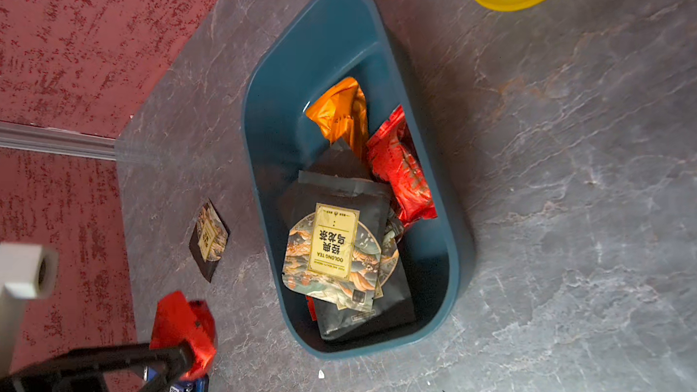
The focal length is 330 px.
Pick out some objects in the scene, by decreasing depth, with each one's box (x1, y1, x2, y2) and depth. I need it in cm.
- orange snack packet: [305, 77, 368, 160], 28.2 cm
- oolong tea packet: [280, 171, 392, 312], 25.1 cm
- oolong tea packet: [315, 217, 416, 341], 24.1 cm

